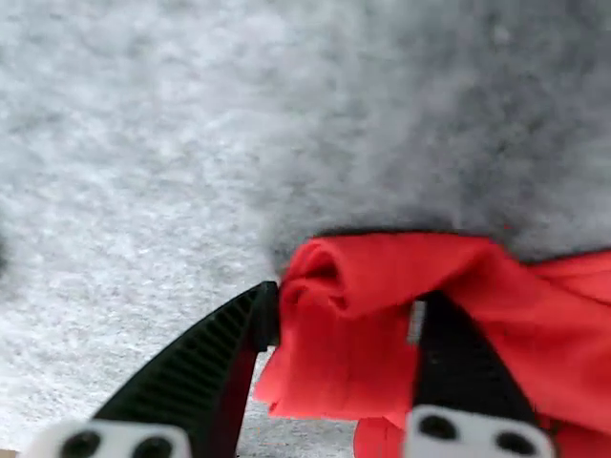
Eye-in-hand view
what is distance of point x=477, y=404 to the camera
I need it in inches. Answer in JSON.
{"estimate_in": 3.2}
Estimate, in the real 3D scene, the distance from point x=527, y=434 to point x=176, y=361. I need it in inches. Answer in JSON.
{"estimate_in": 2.7}
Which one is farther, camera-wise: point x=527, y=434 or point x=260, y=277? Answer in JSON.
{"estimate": "point x=260, y=277"}
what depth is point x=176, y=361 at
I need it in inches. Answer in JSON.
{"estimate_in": 3.8}
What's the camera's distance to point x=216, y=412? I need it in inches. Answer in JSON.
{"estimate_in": 3.4}
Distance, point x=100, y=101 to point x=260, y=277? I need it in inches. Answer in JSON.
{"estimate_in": 2.7}
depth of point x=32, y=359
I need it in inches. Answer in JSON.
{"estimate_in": 7.3}
